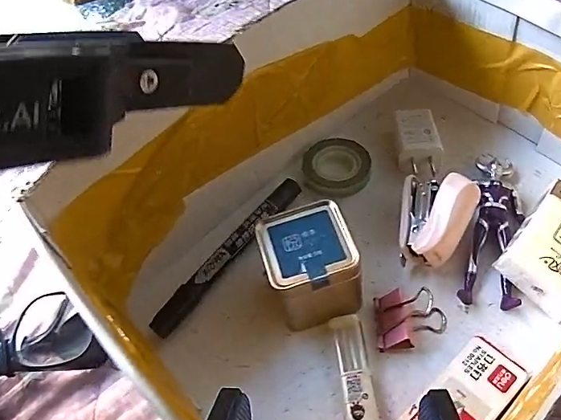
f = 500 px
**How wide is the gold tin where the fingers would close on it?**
4.8 centimetres

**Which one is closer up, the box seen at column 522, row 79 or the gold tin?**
the gold tin

